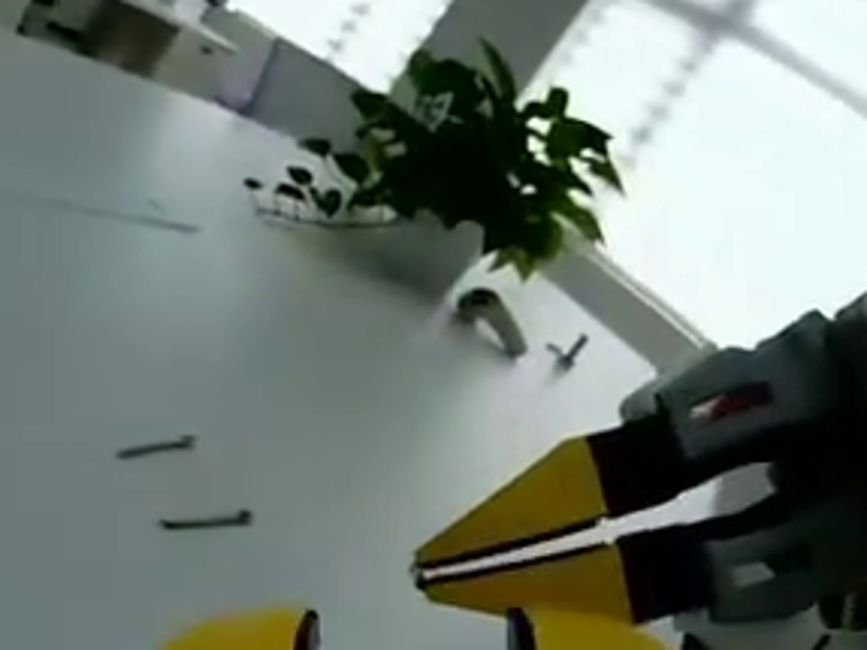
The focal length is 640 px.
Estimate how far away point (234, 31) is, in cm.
366.5
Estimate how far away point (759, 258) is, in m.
2.181
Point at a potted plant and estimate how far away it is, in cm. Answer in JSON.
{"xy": [475, 164], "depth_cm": 87.3}
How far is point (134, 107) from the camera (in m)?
0.842
